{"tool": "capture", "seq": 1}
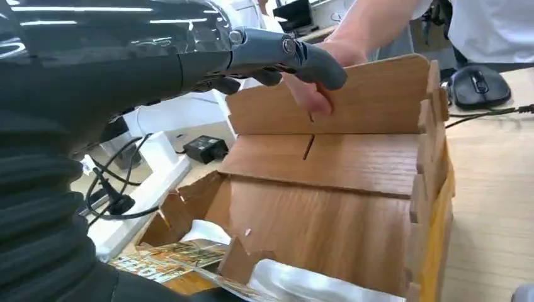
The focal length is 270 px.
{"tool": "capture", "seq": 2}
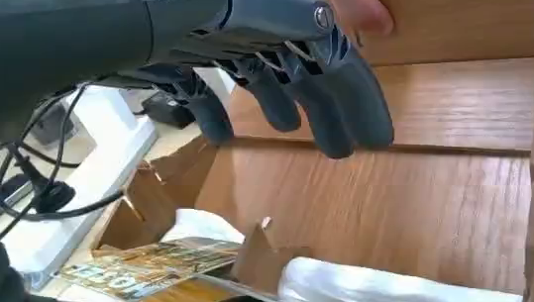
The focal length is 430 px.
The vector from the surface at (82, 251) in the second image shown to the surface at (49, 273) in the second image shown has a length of 2.9 cm.
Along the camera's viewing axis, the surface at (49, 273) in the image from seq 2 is 33.6 cm out.
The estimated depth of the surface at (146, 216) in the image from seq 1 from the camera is 37.5 cm.
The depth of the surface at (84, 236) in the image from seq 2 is 37.6 cm.
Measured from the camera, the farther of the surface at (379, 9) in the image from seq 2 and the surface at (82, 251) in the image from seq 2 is the surface at (82, 251) in the image from seq 2.
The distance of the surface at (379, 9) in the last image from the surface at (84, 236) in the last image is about 30.4 cm.
